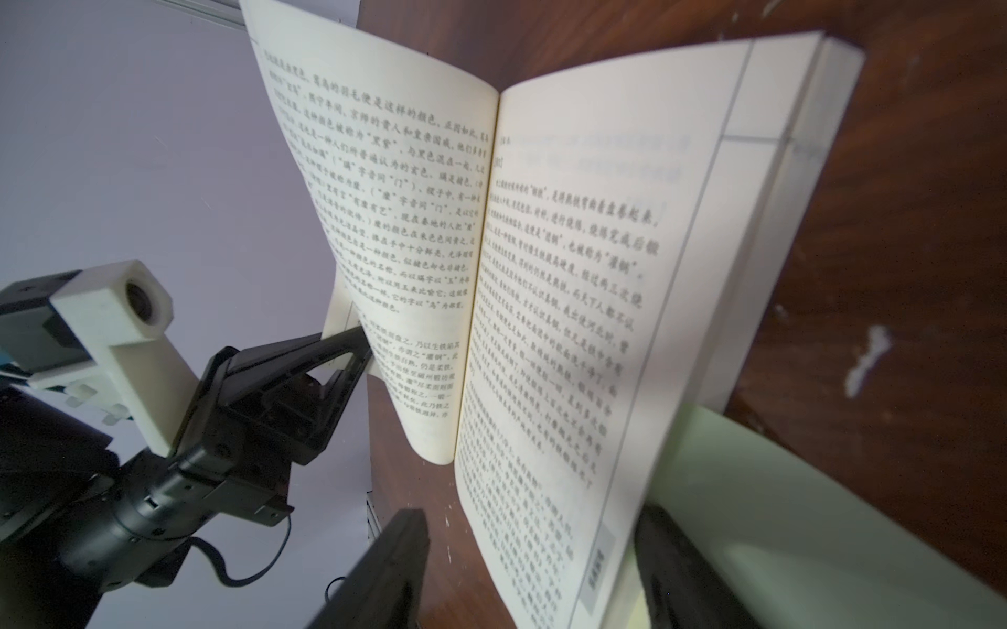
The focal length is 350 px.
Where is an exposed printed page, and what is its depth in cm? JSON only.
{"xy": [627, 186], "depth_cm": 9.6}
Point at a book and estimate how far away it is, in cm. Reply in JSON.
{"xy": [561, 226], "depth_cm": 12.0}
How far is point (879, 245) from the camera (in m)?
0.06
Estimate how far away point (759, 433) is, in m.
0.08
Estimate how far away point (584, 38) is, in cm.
12.2
